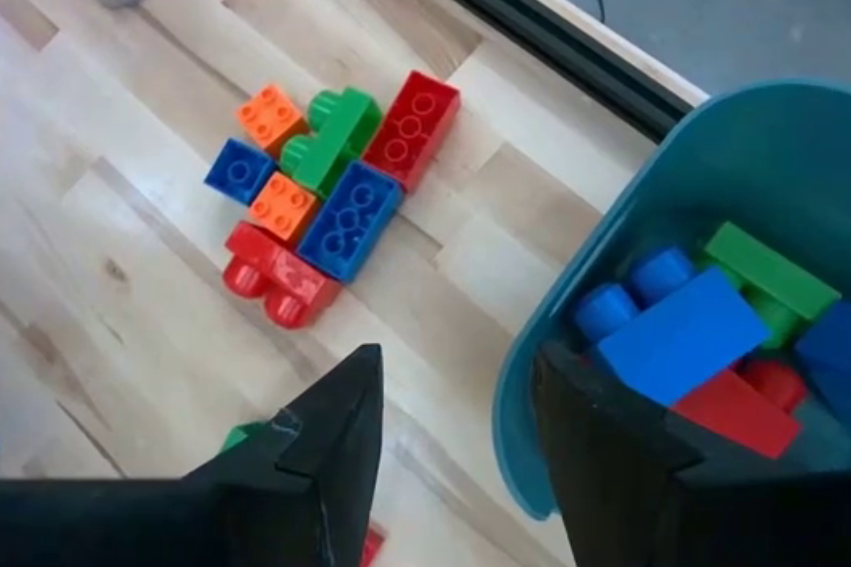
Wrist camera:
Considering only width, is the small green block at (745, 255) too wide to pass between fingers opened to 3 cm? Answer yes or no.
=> no
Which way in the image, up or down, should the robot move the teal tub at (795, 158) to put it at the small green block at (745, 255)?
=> down
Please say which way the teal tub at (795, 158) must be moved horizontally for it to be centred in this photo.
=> left
